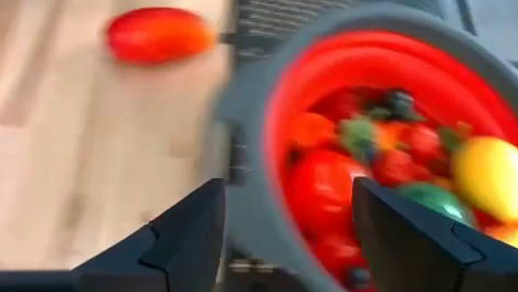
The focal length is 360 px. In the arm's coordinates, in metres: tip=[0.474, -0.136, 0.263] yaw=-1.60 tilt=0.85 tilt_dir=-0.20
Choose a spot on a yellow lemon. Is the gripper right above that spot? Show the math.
Yellow lemon: pixel (496, 176)
Spot straight below the gripper: (264, 233)
Offset right in the image ≈ 0.142 m
Offset up in the image ≈ 0.041 m
Image right, in the arm's axes = (cos(yaw), sin(yaw)) = (cos(-1.60), sin(-1.60)) = (-0.029, -1.000)
Image up, in the arm's axes = (-sin(yaw), cos(yaw)) = (1.000, -0.029)
Move = offset right × image right + offset up × image up = 0.142 × (-0.029, -1.000) + 0.041 × (1.000, -0.029) = (0.037, -0.143) m
New position = tip + move = (0.474, -0.136) + (0.037, -0.143) = (0.511, -0.279) m
Length of the move = √(0.037² + (-0.143)²) = 0.148 m
Lined up (within 0.02 m)? 0.148 ≥ 0.02, so no
